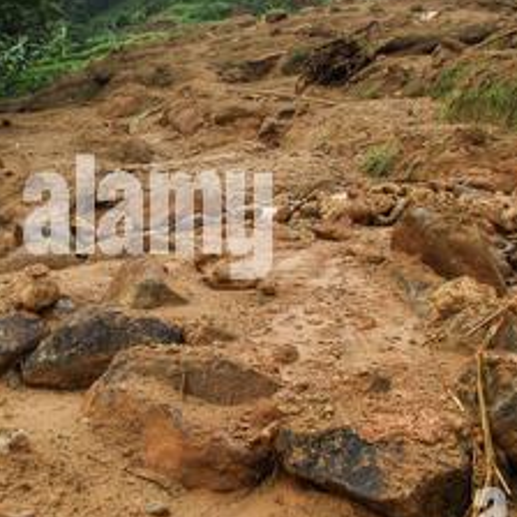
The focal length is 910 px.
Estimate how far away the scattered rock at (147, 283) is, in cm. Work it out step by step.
Opposite edges: (107, 297), (186, 297)
Actual span: about 35.3 cm
Apparent span = 186 - 107 = 79 px
Depth = focal length * actual span / apparent span = 910 * 35.3 / 79 = 406.6 cm
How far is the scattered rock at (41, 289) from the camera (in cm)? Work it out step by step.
Opposite edges: (38, 264), (38, 313)
Actual span: about 21.9 cm
Apparent span = 313 - 264 = 49 px
Depth = focal length * actual span / apparent span = 910 * 21.9 / 49 = 406.7 cm
